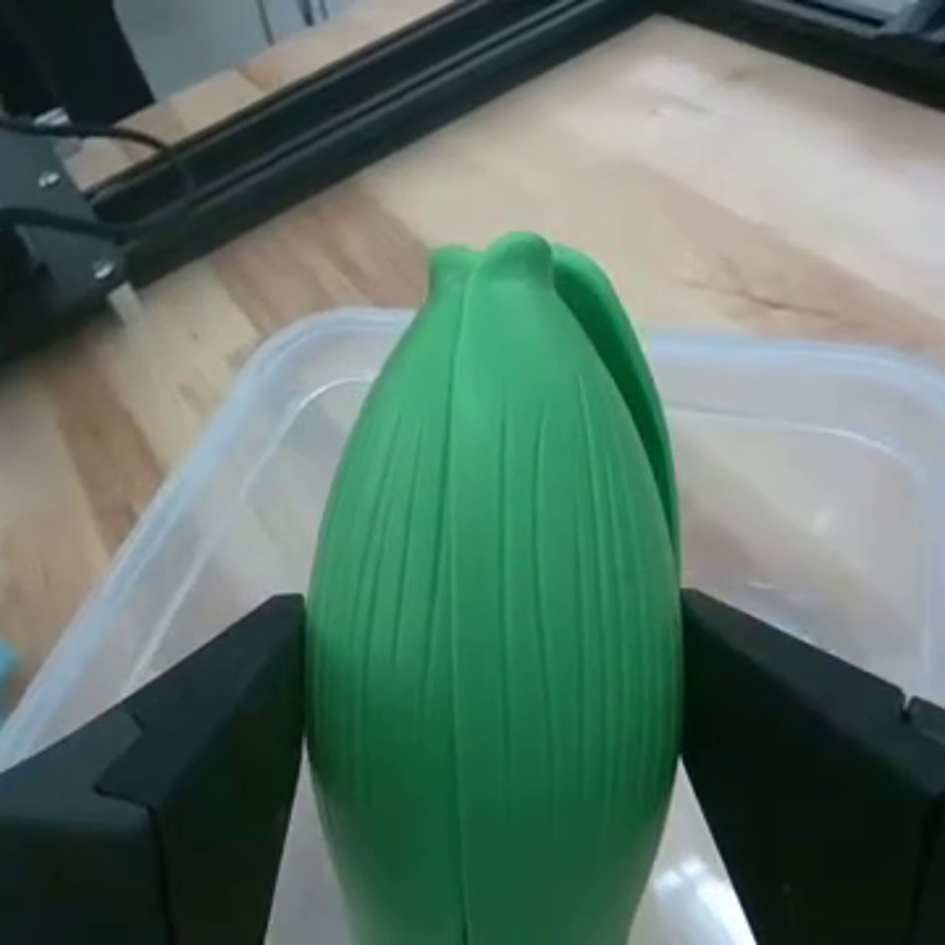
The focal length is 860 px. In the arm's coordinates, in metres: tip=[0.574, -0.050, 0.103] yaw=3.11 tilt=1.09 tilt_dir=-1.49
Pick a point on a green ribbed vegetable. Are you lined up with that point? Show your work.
Green ribbed vegetable: at (497, 560)
Going straight down, the gripper lands at: (489, 622)
Offset right in the image ≈ 0.004 m
Offset up in the image ≈ -0.009 m, ignoring height (the point only appears above the landing spot because of the viewpoint)
Image right, in the arm's axes = (cos(yaw), sin(yaw)) = (cos(3.11), sin(3.11)) = (-1.000, 0.032)
Image up, in the arm's axes = (-sin(yaw), cos(yaw)) = (-0.032, -1.000)
Move = offset right × image right + offset up × image up = 0.004 × (-1.000, 0.032) + (-0.009) × (-0.032, -1.000) = (-0.004, 0.009) m
New position = tip + move = (0.574, -0.050) + (-0.004, 0.009) = (0.570, -0.041) m
Distance to move = √((-0.004)² + 0.009²) = 0.010 m
Lined up (within 0.02 m)? 0.010 < 0.02, so yes
